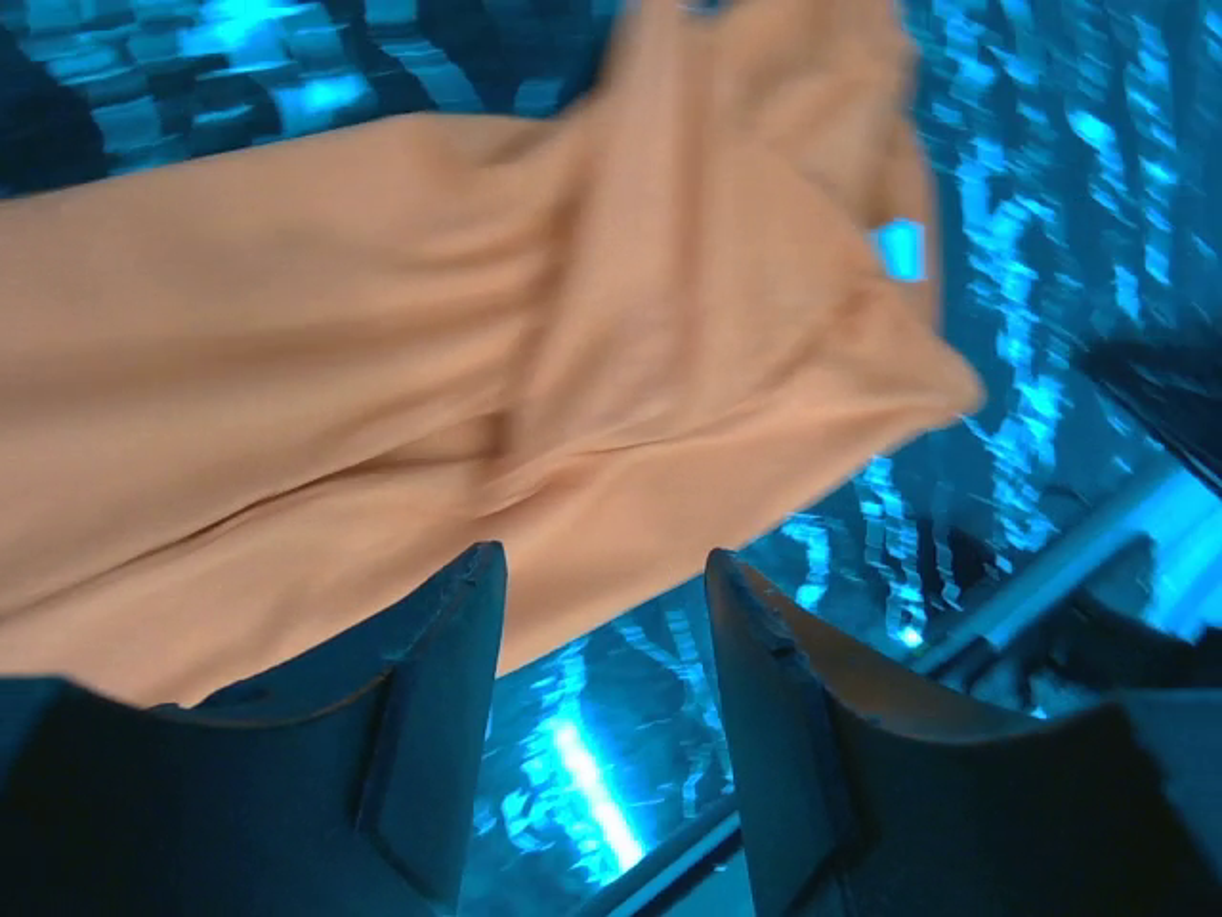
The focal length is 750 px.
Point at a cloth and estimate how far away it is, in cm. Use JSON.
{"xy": [596, 339], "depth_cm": 27.3}
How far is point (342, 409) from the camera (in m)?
0.243
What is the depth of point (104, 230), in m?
0.202
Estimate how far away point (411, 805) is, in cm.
8.3
